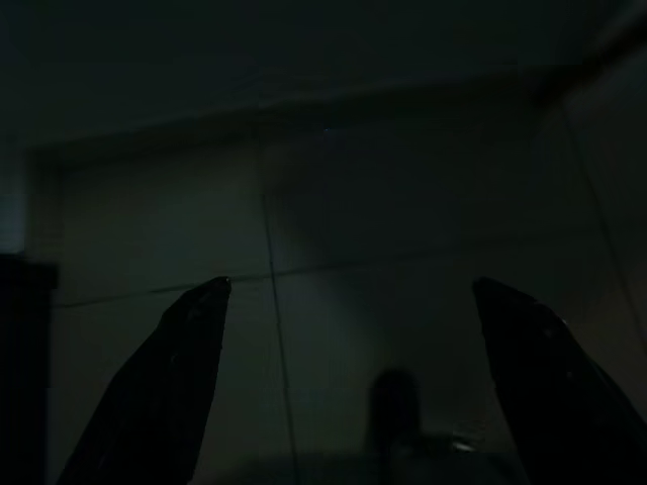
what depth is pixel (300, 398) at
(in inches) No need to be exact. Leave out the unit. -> 25
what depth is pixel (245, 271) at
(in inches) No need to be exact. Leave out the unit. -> 28
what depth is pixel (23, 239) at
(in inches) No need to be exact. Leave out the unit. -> 26
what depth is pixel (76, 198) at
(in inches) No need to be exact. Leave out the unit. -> 31
